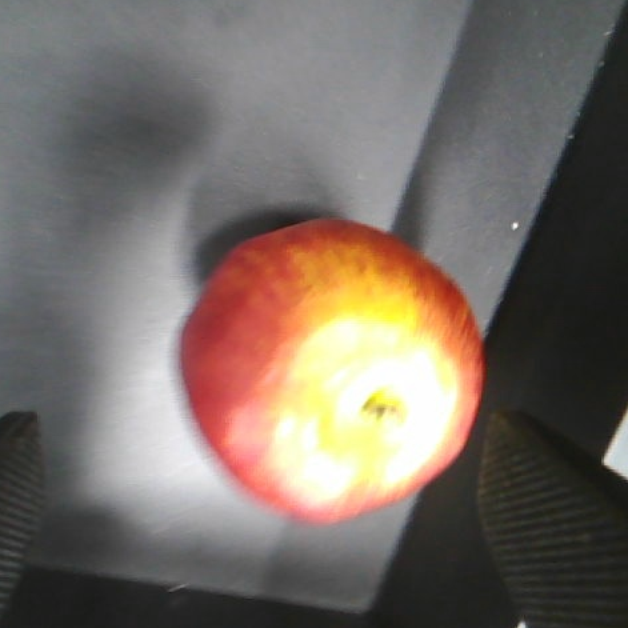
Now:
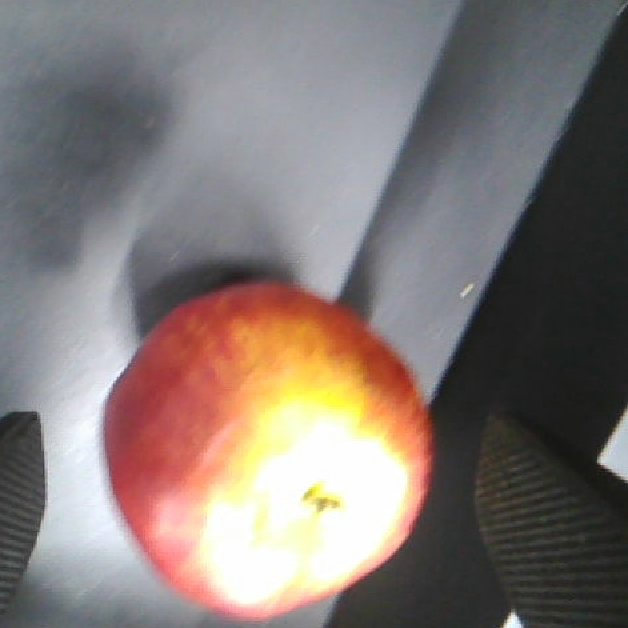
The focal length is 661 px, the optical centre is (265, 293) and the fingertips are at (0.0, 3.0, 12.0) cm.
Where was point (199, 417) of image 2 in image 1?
[263, 333]
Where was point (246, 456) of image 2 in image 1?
[308, 366]
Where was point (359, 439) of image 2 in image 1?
[412, 347]
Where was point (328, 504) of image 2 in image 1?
[387, 410]
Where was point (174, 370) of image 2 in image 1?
[238, 294]
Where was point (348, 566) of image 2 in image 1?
[409, 470]
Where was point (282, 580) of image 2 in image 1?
[348, 482]
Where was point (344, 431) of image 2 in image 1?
[398, 340]
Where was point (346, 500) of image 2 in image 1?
[402, 405]
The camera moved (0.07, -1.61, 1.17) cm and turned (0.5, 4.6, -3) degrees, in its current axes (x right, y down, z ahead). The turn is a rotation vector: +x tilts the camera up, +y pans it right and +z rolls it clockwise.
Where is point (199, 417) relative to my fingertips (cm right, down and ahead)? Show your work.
In image 1: (263, 333)
Lens distortion: small
With the camera's turn undone = (263, 333) rotated by (-0.5, -4.6, 3) degrees = (208, 337)
Shift in y = 337 − 417 = -80 px
Pixels from centre = 337 − 293 = 44 px
Depth = (focal length × move down − pixels from centre × move ahead) ÷ shift = (661 × (-1.61) − 44 × 1.17) ÷ (-80) = (-1064.21 − 51.48) ÷ (-80) = -1115.69 ÷ (-80) = 13.9 cm
Right of the camera = (x − centre x) × depth ÷ focal length = (199 − 265) × 13.9 ÷ 661 = -1.4 cm
Down from the camera = (y − centre y) × depth ÷ focal length = (417 − 293) × 13.9 ÷ 661 = 2.6 cm
From the fingertips = (right, down, depth) − fingertips = (-1.4, 2.6, 13.9) − (0.0, 3.0, 12.0) = (-1.4, -0.4, 1.9) cm
Between the fingers? no
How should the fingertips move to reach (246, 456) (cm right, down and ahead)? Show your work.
In image 1: (308, 366)
Lens distortion: small
With the camera's turn undone = (308, 366) rotated by (-0.5, -4.6, 3) degrees = (251, 372)
Shift in y = 372 − 456 = -84 px
Pixels from centre = 372 − 293 = 79 px
Depth = (focal length × move down − pixels from centre × move ahead) ÷ shift = (661 × (-1.61) − 79 × 1.17) ÷ (-84) = (-1064.21 − 92.43) ÷ (-84) = -1156.64 ÷ (-84) = 13.8 cm
Right of the camera = (x − centre x) × depth ÷ focal length = (246 − 265) × 13.8 ÷ 661 = -0.4 cm
Down from the camera = (y − centre y) × depth ÷ focal length = (456 − 293) × 13.8 ÷ 661 = 3.4 cm
From the fingertips = (right, down, depth) − fingertips = (-0.4, 3.4, 13.8) − (0.0, 3.0, 12.0) = (-0.4, 0.4, 1.8) cm
Between the fingers? maybe
